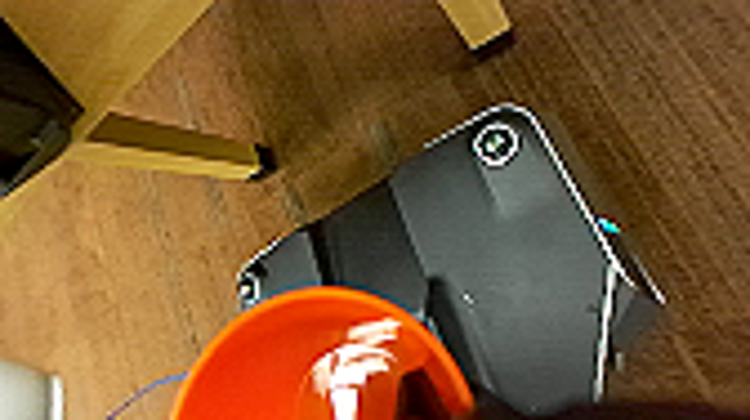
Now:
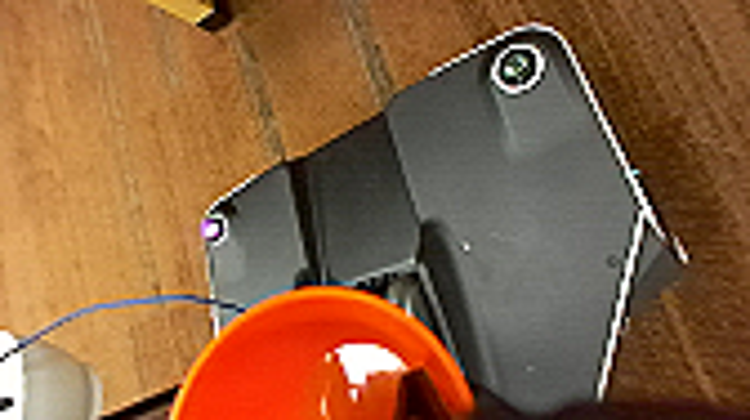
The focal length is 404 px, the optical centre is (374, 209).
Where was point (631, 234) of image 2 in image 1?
[604, 284]
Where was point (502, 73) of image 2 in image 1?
[483, 149]
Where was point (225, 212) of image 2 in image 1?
[256, 273]
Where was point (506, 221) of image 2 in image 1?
[499, 275]
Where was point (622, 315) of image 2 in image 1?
[604, 354]
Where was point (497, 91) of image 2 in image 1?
[481, 164]
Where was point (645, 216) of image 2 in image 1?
[614, 269]
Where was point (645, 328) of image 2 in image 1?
[644, 356]
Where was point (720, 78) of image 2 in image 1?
[686, 126]
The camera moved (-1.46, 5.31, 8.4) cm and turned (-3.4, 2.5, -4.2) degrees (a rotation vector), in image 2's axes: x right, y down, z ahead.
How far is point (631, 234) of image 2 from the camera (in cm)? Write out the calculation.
Match in image 1: (604, 284)
Lens distortion: small
With the camera's turn undone = (604, 284) rotated by (3.4, -2.5, 4.2) degrees = (574, 273)
Disparity in x = 574 - 631 = -57 px
Pixels from centre = 574 - 374 = 200 px
Depth = (focal length * move right - pixels from centre * move ahead) / disparity = (404 * (-1.46) - 200 * 8.4) / (-57) = (-589.84 - 1680) / (-57) = -2269.84 / (-57) = 39.8 cm
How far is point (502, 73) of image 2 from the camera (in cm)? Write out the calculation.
Match in image 1: (483, 149)
Lens distortion: small
With the camera's turn undone = (483, 149) rotated by (3.4, -2.5, 4.2) degrees = (470, 133)
Disparity in y = 133 - 73 = 60 px
Pixels from centre = 133 - 209 = -76 px
Depth = (focal length * move down - pixels from centre * move ahead) / disparity = (404 * 5.31 - (-76) * 8.4) / 60 = (2145.24 - (-638.4)) / 60 = 2783.64 / 60 = 46.4 cm
